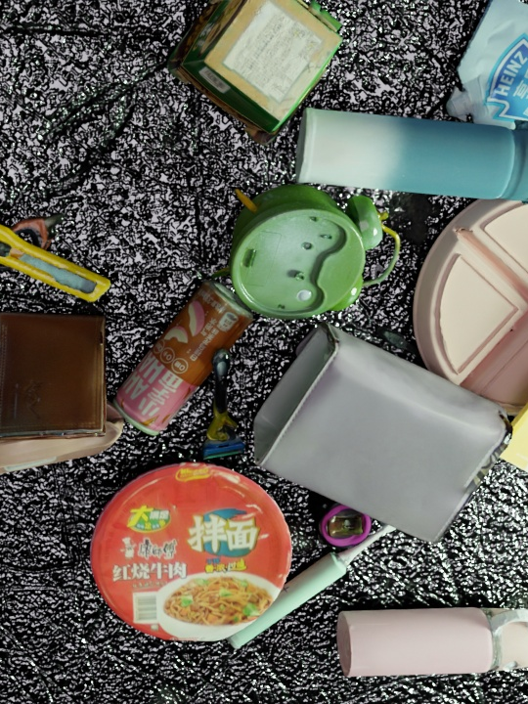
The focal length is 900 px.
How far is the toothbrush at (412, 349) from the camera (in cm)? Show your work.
Edges: (375, 329), (517, 413)
Real size across the line of sight ~ 16.0 cm
Size in the image = sqrt((517 - 375)**2 + (413 - 329)**2) = 165 px
Distance from the camera = focal length * real size / size in the image = 900 * 16.0 / 165 = 87.3 cm
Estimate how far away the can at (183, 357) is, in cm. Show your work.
Edges: (233, 292), (129, 424)
Real size across the line of sight ~ 15.5 cm
Size in the image = sqrt((233 - 129)**2 + (424 - 292)**2) = 168 px
Distance from the camera = focal length * real size / size in the image = 900 * 15.5 / 168 = 83.0 cm
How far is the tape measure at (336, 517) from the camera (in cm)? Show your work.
Edges: (308, 503), (372, 529)
Real size across the line of sight ~ 6.8 cm
Size in the image = sqrt((372 - 308)**2 + (529 - 503)**2) = 69 px
Distance from the camera = focal length * real size / size in the image = 900 * 6.8 / 69 = 88.7 cm
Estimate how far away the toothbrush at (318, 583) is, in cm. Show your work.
Edges: (227, 642), (391, 526)
Real size across the line of sight ~ 20.7 cm
Size in the image = sqrt((391 - 227)**2 + (642 - 526)**2) = 201 px
Distance from the camera = focal length * real size / size in the image = 900 * 20.7 / 201 = 92.7 cm
